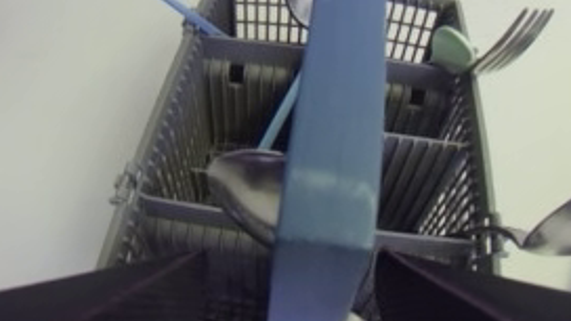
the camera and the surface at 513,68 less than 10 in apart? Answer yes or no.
no
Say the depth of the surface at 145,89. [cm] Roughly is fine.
37 cm
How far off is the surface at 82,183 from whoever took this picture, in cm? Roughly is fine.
32 cm
